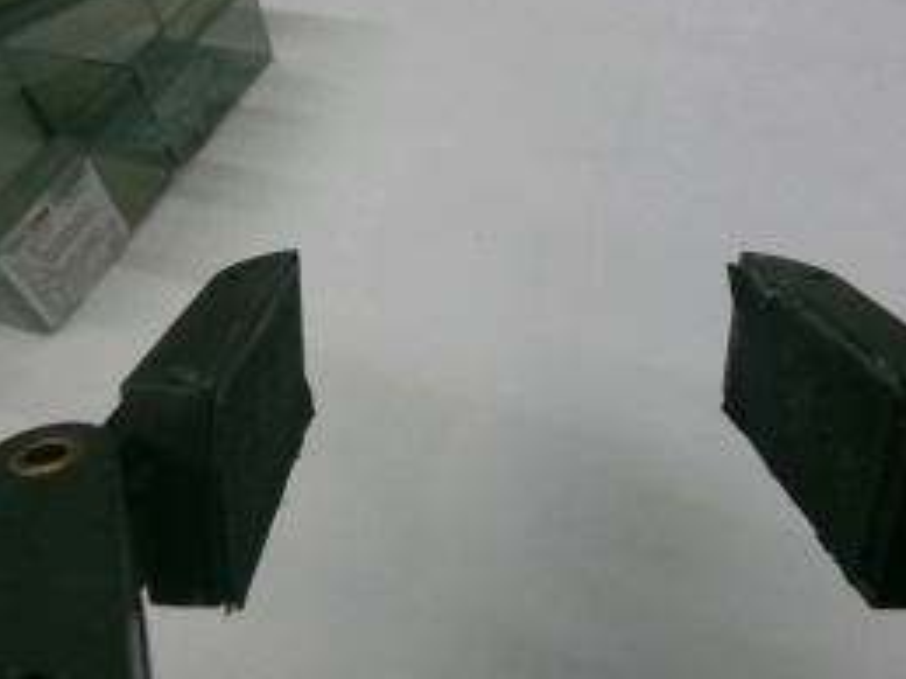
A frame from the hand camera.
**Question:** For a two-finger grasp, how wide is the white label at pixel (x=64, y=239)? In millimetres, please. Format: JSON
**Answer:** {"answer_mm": 34}

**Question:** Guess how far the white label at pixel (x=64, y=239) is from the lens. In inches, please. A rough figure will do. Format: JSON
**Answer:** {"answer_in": 8}

